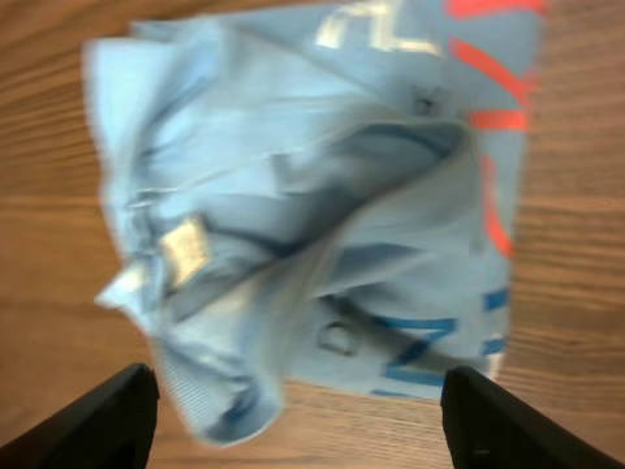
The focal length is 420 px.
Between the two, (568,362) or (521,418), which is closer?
(521,418)

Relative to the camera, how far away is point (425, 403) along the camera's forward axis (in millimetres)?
241

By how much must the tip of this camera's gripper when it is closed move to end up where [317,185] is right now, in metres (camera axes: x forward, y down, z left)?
(0.088, -0.055, -0.005)

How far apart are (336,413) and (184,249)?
137 mm

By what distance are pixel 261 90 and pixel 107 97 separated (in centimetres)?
8.5

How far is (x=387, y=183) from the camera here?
17.7 centimetres

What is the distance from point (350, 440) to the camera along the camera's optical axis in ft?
0.843

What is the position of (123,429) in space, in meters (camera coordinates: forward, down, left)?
(0.078, 0.036, 0.036)

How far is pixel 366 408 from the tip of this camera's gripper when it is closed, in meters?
0.173

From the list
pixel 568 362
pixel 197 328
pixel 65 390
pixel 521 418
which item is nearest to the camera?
pixel 521 418

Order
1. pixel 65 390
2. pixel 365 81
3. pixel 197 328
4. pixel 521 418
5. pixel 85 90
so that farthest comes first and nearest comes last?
pixel 65 390, pixel 85 90, pixel 197 328, pixel 365 81, pixel 521 418

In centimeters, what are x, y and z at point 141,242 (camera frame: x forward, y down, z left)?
(20.9, 0.4, 8.6)

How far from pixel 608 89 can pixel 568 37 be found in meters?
0.029

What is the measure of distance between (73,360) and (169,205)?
0.173 meters

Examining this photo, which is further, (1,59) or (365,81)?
(1,59)

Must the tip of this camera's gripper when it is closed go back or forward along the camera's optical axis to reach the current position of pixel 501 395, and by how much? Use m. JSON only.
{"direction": "back", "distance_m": 0.018}

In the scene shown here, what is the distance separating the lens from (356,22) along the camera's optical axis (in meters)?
0.176

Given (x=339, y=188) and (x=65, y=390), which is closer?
(x=339, y=188)

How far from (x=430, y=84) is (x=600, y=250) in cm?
11.7

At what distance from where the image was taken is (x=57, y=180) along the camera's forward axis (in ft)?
0.866

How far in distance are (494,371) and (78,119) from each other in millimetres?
272

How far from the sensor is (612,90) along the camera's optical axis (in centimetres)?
18.9

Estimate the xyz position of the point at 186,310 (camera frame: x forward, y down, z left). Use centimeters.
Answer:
(20.0, 3.6, 6.0)

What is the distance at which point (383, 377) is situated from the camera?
7.63 inches

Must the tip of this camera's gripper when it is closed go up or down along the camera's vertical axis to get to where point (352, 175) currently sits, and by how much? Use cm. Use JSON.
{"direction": "up", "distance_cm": 6.0}

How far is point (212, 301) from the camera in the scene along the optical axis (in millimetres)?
196

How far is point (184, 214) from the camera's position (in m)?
0.200
